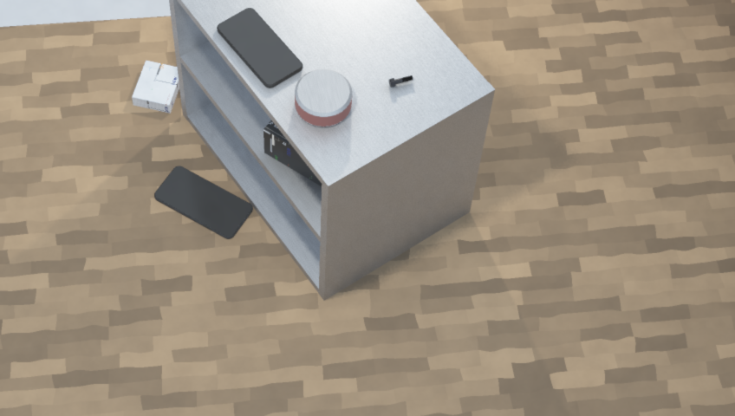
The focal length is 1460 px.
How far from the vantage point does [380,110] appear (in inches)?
85.75

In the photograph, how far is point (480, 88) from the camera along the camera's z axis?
220.5 centimetres

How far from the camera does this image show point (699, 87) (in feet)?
8.796

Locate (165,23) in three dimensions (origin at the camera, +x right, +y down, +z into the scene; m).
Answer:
(-0.374, -0.341, 2.702)

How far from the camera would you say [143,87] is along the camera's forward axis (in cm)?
259.6

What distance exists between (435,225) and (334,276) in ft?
0.701

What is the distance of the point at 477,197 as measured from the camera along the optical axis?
2.544 metres

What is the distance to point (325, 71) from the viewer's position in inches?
85.30

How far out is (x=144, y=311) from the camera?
2407 millimetres

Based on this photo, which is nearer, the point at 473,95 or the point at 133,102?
the point at 473,95

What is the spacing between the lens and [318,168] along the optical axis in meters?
2.123

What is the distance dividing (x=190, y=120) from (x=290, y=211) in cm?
25.7

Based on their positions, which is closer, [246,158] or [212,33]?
[212,33]

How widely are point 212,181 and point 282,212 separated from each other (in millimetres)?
142

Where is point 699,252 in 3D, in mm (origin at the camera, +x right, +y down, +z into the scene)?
(570, 77, 2507)

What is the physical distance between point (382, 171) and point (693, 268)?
25.05 inches

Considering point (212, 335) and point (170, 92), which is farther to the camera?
point (170, 92)

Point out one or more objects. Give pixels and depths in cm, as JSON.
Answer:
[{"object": "box", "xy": [157, 87], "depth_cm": 259.9}]
